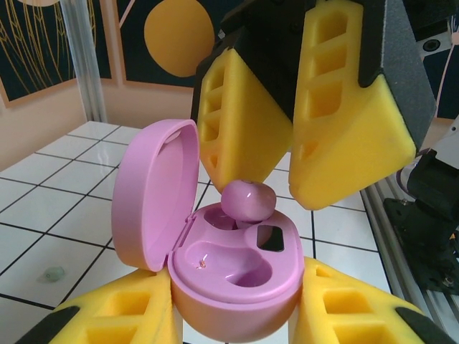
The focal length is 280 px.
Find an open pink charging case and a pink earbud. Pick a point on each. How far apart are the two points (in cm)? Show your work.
Open pink charging case: pixel (231, 266), depth ~ 8.4 cm
Pink earbud: pixel (247, 198), depth ~ 9.5 cm
Gap in the image plane ~ 2.0 cm
Depth gap = 9.5 - 8.4 = 1.1 cm
Straight-line distance = sqrt(gap in the image plane**2 + depth gap**2) = sqrt(2.0**2 + 1.1**2) = 2.3 cm
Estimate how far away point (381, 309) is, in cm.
6.2
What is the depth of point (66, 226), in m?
0.438
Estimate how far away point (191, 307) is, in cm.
7.0
